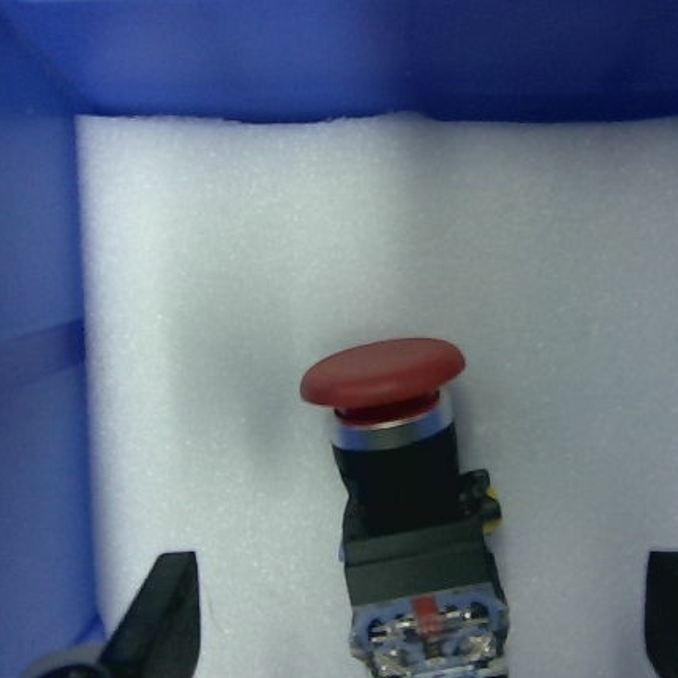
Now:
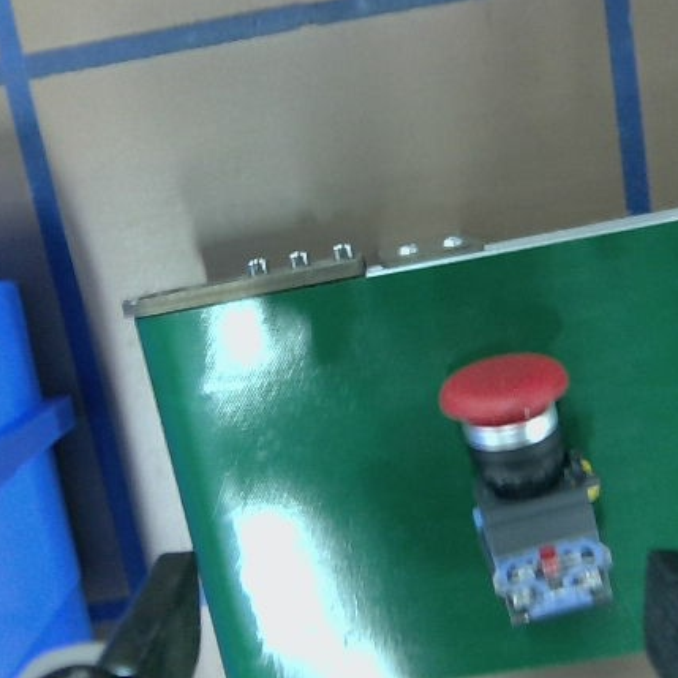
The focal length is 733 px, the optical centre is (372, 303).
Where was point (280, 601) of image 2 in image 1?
out of view
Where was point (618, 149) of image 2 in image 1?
out of view
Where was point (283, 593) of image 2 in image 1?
out of view
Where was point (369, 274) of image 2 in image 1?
out of view
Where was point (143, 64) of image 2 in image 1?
out of view
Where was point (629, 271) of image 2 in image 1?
out of view
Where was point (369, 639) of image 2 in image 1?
out of view
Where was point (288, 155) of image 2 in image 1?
out of view
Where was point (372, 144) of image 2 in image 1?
out of view
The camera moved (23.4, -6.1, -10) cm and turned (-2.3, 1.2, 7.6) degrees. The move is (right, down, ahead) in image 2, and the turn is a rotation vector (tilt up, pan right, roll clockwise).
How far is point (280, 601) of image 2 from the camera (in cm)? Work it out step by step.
In image 1: out of view, so can't triangulate
Depth by eye ~ 25.8 cm
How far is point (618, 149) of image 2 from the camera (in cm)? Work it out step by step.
In image 1: out of view, so can't triangulate
Depth by eye ~ 29.8 cm
